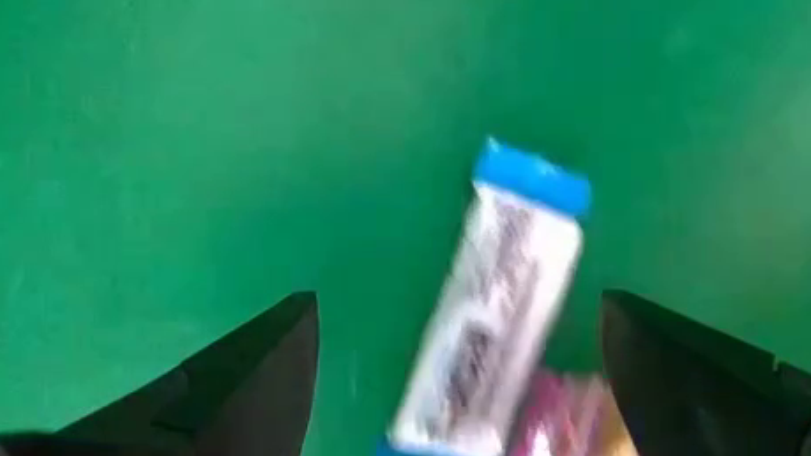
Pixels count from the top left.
After going 7.3 cm forward, am I still short of the blue-and-white bar at pixel (483, 319)? (yes/no) no
To line the hand up with the blue-and-white bar at pixel (483, 319), how far left or right, and how far up or down in cm? 0.7 right, 2.1 down
